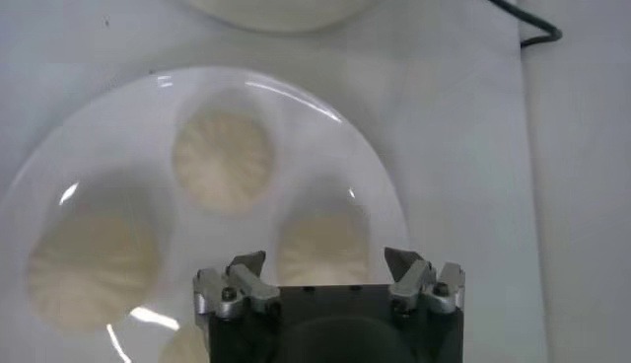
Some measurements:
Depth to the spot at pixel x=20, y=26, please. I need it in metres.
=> 0.273 m.
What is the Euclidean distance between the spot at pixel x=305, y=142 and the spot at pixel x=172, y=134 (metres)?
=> 0.114 m.
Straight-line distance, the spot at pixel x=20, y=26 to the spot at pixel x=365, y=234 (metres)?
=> 0.347 m.
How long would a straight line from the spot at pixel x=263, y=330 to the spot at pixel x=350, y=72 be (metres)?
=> 0.267 m.
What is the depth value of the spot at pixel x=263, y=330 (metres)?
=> 0.136 m.
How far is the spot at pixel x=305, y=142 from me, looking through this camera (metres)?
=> 0.298 m.
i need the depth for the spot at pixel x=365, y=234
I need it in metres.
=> 0.300 m.
